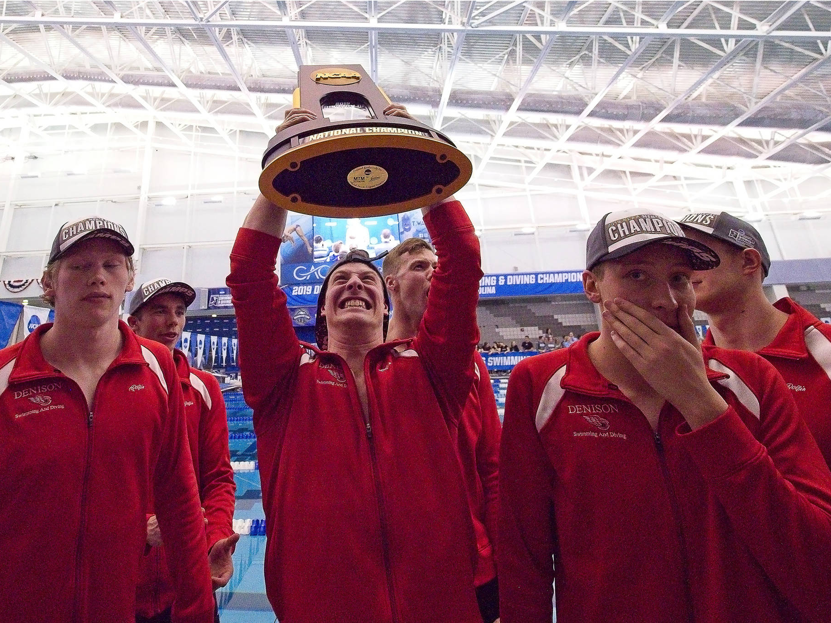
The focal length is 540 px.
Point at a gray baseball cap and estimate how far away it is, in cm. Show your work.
Location: (640, 235)
Edges: (589, 232), (718, 256)
Size in pixels = √((718 − 589)² + (256 − 232)²) = 131 px
True size ≈ 21.7 cm
Distance = focal length × true size ÷ size in pixels = 540 × 21.7 ÷ 131 = 89.5 cm
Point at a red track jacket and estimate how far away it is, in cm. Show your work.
Location: (481, 467)
Edges: (477, 353), (485, 581)
Size in pixels = √((485 − 477)² + (581 − 353)²) = 228 px
True size ≈ 51.4 cm
Distance = focal length × true size ÷ size in pixels = 540 × 51.4 ÷ 228 = 121.7 cm
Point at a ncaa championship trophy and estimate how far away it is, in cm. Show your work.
Location: (357, 153)
Edges: (271, 138), (470, 174)
Size in pixels = √((470 − 271)² + (174 − 138)²) = 202 px
True size ≈ 30.9 cm
Distance = focal length × true size ÷ size in pixels = 540 × 30.9 ÷ 202 = 82.6 cm
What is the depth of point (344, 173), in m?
0.83
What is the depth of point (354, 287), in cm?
118.2
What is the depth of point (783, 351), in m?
1.11
